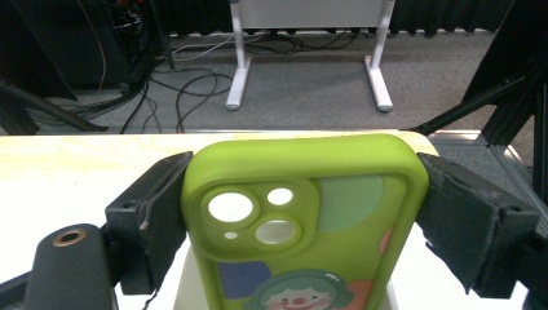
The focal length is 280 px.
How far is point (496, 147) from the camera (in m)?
1.157
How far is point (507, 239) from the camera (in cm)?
6.3
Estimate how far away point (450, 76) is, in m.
1.540
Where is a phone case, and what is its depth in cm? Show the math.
Pixel: (301, 206)
Opposite edges: (185, 222), (412, 222)
Size in pixels = 412 - 185 = 227 px
True size: about 6.9 cm
Distance from the camera = focal length * true size / size in pixels = 280 * 6.9 / 227 = 8.5 cm
